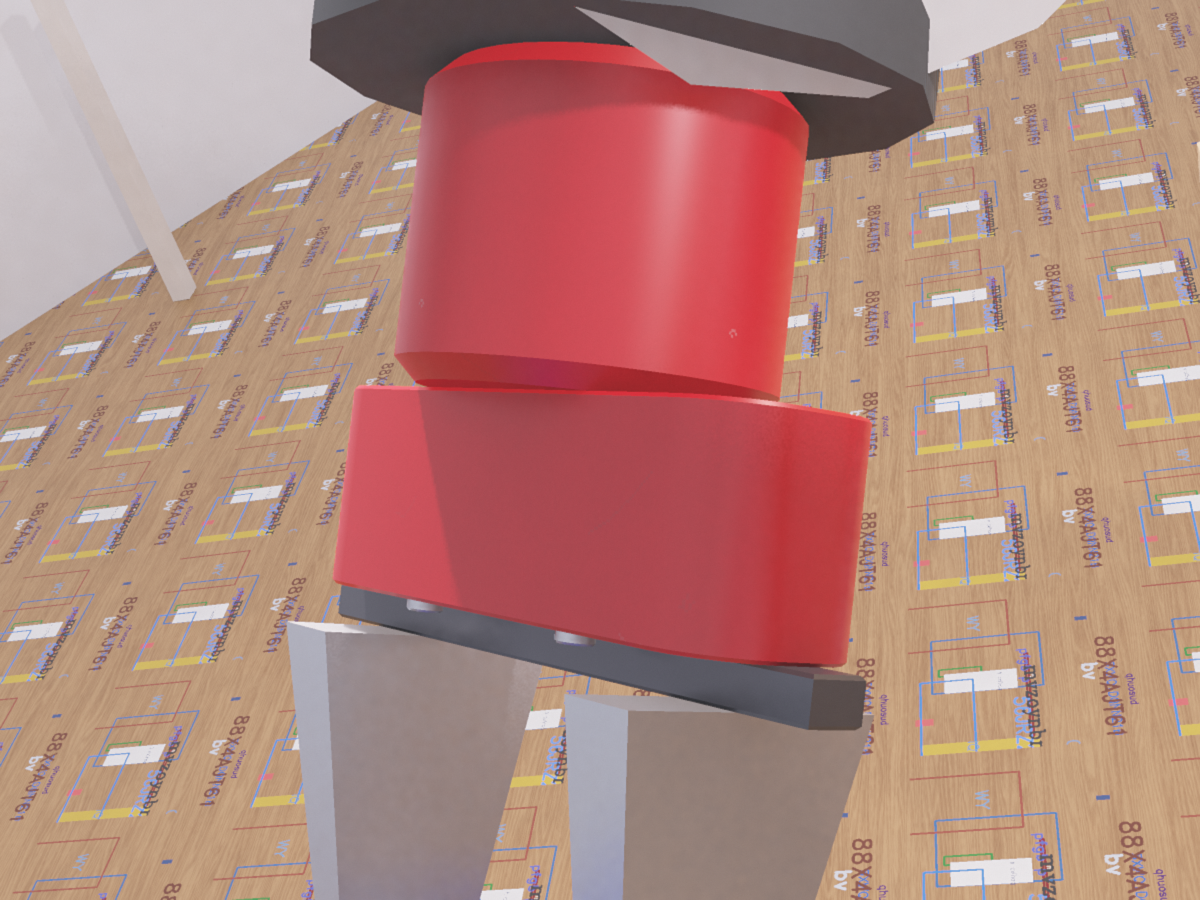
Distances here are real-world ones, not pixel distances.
| distance pixel (379, 307) to pixel (940, 100) | 1.09 m |
| distance pixel (666, 617) to pixel (166, 894) | 1.96 m |
| distance pixel (226, 414) to pixel (627, 44) | 2.76 m |
| pixel (379, 307) z-depth | 3.05 m |
| deeper object, pixel (627, 44) vs pixel (226, 414) | pixel (226, 414) |
| pixel (666, 617) depth (from camera) | 0.19 m |
| pixel (981, 130) distance from viewpoint | 2.99 m |
